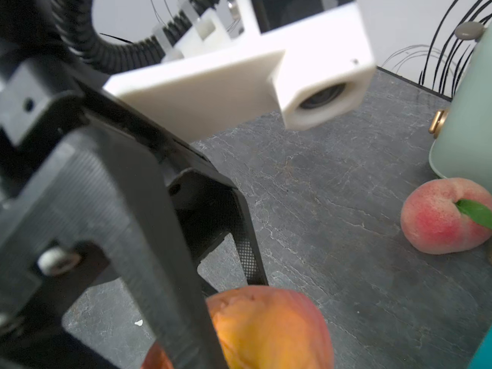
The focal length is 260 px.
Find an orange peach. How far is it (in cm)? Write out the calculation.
Location: (437, 229)
Endpoints: (444, 179), (453, 251)
Size in the image = √((453 - 444)² + (251 - 179)²) = 73 px
Physical size ≈ 6.8 cm
Distance from the camera = focal length · physical size / size in the image = 260 · 6.8 / 73 = 24.2 cm
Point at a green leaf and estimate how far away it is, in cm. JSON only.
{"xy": [472, 208], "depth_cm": 24.0}
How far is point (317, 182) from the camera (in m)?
0.385
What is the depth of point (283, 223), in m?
0.355
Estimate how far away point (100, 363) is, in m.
0.069
